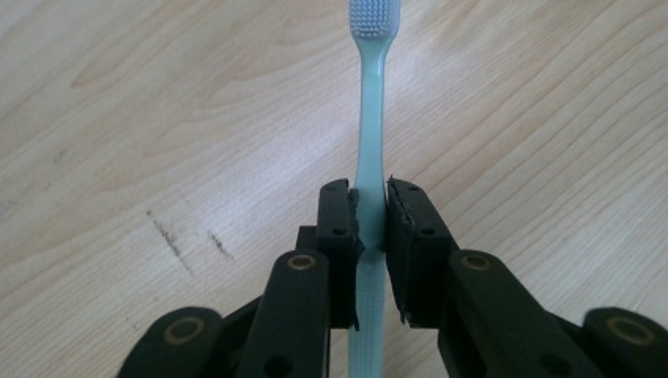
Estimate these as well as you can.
In the real scene, the point at 536,178 and the point at 63,145 are separated by 26 centimetres, point to point.
The camera is separated from the point at 40,296 by 18 centimetres.
Straight-line distance, the point at 434,353 to the point at 40,296: 21 centimetres.
As the crow flies, the point at 575,186 to the point at 501,240 is 5 centimetres.
The photo places the point at 501,240 at a depth of 18 centimetres.
From where the picture was taken, the point at 536,178 is about 18 centimetres away.
The range from the camera to the point at 63,145 is 19 centimetres.
